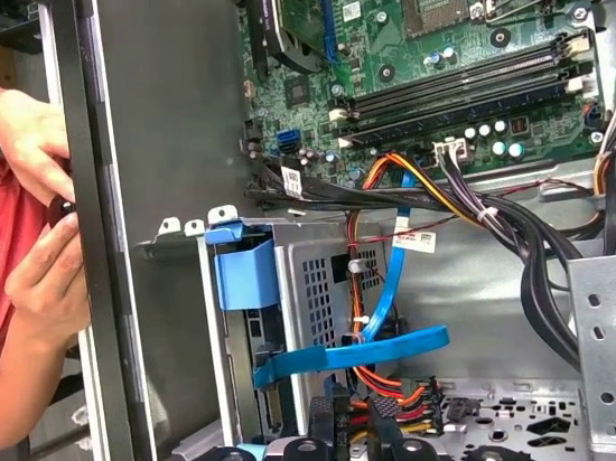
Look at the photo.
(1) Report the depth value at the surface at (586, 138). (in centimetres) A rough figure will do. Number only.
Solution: 26
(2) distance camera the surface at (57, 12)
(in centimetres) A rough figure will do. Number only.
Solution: 23
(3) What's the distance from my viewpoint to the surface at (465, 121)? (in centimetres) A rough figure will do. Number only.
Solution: 28
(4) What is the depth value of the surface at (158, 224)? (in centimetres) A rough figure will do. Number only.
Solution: 26
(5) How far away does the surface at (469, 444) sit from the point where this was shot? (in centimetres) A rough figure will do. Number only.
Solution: 23
